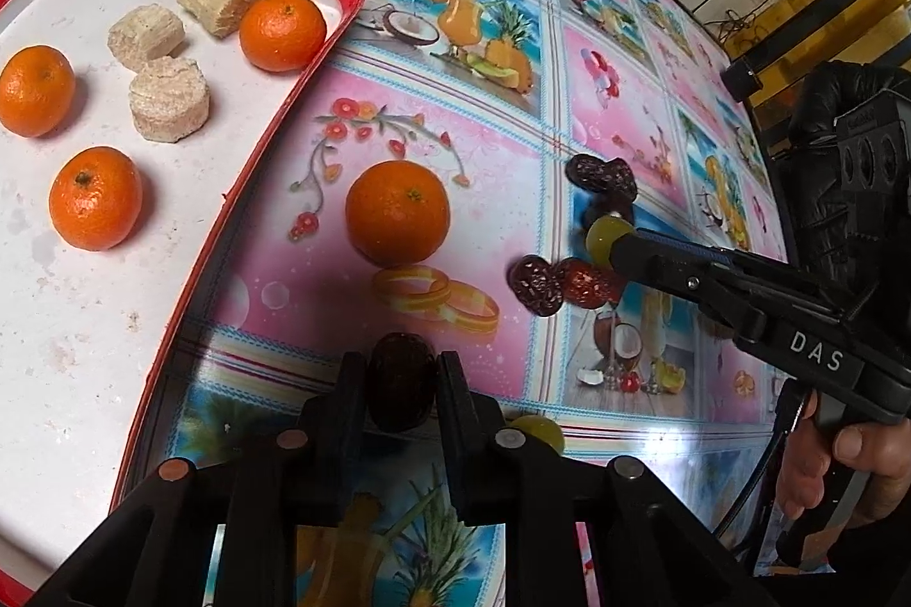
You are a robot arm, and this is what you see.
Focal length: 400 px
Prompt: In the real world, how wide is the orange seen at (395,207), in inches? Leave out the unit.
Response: 1.4

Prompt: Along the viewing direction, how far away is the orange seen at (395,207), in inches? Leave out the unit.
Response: 4.9

